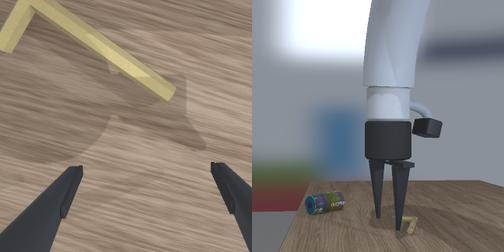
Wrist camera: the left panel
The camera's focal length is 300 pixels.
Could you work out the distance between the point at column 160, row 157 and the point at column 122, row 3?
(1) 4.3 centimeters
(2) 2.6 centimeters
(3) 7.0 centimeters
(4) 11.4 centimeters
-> 3
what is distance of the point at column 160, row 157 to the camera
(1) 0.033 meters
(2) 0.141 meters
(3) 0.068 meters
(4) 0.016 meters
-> 2
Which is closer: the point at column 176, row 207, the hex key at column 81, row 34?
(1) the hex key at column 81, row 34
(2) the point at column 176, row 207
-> 1
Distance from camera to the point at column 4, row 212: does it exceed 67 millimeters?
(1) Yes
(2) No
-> 1
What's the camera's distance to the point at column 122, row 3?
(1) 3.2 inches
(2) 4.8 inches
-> 2
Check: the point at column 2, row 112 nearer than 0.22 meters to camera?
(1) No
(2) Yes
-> 2
